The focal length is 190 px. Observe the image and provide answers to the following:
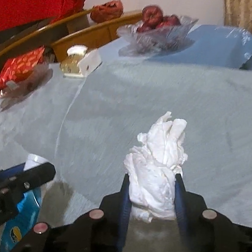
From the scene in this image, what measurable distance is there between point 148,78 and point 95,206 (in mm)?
284

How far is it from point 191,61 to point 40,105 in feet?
1.37

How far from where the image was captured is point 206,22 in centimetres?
179.5

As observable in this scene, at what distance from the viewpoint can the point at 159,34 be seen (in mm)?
461

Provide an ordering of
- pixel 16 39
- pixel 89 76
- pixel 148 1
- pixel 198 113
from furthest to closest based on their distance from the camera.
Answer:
pixel 148 1
pixel 16 39
pixel 89 76
pixel 198 113

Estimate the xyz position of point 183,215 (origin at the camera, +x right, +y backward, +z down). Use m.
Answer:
(0.026, -0.076, 0.042)

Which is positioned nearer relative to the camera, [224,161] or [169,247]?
[169,247]

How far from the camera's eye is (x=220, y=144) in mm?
209

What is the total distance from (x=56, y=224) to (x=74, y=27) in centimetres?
128.2

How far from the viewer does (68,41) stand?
109.3cm

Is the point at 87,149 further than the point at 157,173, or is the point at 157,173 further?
the point at 87,149

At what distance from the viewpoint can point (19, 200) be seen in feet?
0.38

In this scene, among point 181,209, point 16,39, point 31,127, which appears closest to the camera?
point 181,209

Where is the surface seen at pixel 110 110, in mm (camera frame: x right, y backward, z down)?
(-28, -339, -28)

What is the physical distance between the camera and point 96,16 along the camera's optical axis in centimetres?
118.0

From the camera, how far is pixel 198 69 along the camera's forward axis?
334 mm

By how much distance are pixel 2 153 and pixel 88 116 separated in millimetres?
220

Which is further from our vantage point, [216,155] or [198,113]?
[198,113]

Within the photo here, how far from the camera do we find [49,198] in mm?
223

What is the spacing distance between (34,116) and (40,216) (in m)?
0.28

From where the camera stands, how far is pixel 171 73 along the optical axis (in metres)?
0.36

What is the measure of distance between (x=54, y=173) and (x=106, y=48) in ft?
2.21

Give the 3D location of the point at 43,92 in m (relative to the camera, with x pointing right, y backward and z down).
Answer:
(-0.261, -0.537, -0.107)
